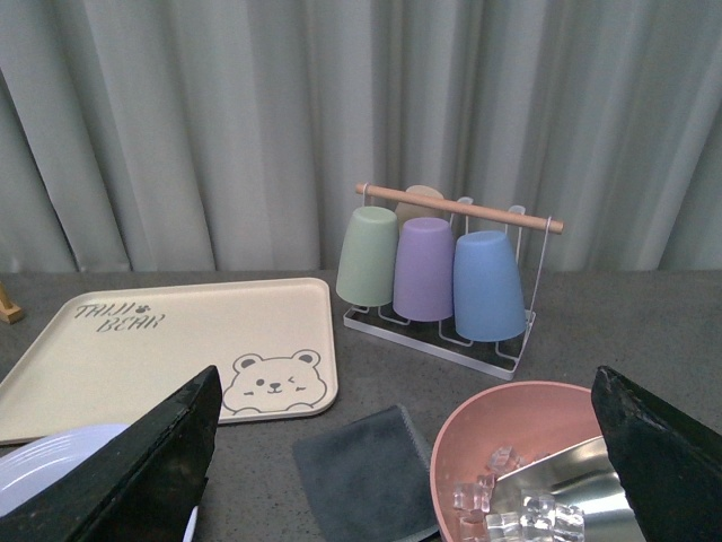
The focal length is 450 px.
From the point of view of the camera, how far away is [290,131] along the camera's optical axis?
2.094ft

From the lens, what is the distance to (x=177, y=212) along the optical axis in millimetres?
688

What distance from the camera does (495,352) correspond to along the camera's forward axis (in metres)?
0.552

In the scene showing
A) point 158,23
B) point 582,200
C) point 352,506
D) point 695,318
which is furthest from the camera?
point 582,200

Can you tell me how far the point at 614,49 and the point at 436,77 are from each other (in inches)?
9.32

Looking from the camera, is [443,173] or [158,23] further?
[443,173]

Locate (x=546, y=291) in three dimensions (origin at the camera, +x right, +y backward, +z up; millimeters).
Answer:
(285, -693, -24)

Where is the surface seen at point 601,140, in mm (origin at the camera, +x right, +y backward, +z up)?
(348, -647, 197)

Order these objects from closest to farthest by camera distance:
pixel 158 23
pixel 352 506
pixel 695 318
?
pixel 352 506 < pixel 158 23 < pixel 695 318

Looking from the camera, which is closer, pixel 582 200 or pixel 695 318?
pixel 695 318

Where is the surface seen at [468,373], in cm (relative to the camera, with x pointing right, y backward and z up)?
(12.7, -53.3, -11.5)

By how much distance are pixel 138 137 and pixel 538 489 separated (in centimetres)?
63.1

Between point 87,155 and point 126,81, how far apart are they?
14.2 cm

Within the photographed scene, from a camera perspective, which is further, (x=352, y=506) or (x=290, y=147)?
(x=290, y=147)

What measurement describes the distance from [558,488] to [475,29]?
56.0cm

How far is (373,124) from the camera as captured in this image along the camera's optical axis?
639 millimetres

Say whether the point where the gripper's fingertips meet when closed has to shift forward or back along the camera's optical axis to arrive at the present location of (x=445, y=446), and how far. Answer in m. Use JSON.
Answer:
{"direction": "forward", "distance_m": 0.237}

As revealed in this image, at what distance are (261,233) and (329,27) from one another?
1.019 feet

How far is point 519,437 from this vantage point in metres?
0.392

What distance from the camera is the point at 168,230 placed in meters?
0.705

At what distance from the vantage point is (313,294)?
0.683 m

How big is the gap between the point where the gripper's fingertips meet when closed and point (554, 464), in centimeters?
30.1

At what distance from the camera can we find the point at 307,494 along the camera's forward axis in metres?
0.397

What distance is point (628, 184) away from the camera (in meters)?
0.703

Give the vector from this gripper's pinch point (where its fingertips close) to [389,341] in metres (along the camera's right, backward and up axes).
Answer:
(0.028, -0.485, -0.062)

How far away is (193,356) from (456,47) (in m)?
0.528

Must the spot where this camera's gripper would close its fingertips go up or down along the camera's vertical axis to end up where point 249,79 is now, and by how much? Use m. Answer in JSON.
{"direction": "up", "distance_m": 0.281}
